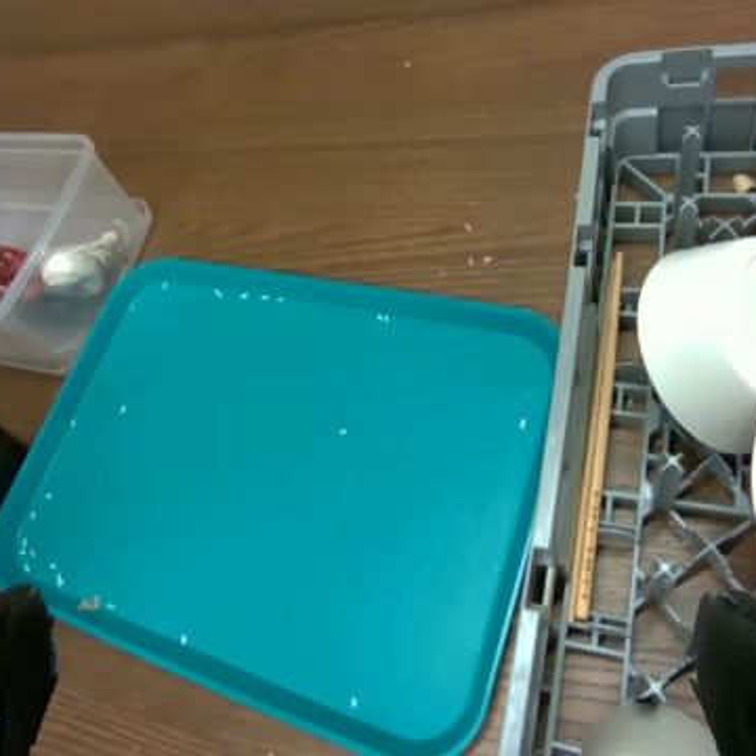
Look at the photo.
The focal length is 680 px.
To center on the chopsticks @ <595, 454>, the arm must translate right.
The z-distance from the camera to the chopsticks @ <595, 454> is 42 cm.
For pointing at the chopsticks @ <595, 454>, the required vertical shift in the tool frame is down.
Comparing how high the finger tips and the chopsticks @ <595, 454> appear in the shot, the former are lower.
